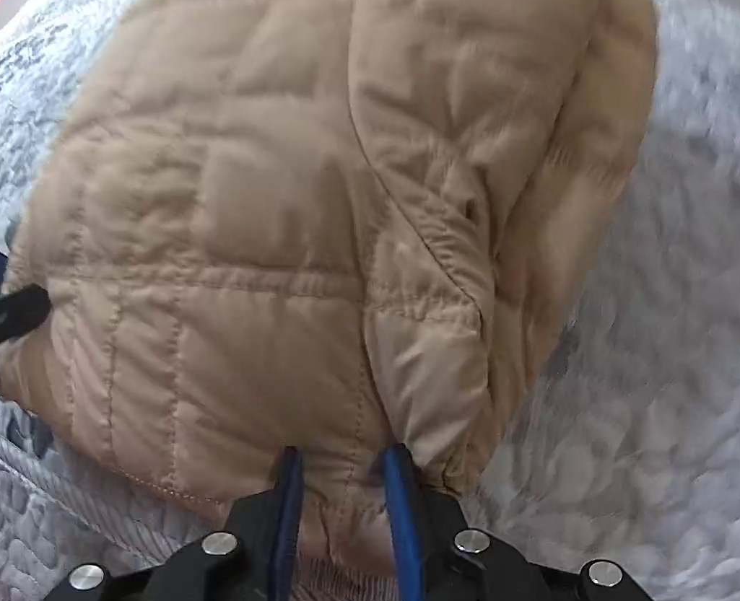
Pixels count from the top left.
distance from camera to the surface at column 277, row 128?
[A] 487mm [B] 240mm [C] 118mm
C
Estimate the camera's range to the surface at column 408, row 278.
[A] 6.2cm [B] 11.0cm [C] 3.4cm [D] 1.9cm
B
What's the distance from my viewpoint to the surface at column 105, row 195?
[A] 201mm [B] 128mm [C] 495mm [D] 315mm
B
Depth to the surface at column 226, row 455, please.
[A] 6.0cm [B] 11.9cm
B
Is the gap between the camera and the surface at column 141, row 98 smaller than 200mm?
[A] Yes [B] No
A
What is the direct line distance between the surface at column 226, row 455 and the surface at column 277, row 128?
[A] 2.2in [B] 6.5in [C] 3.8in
C
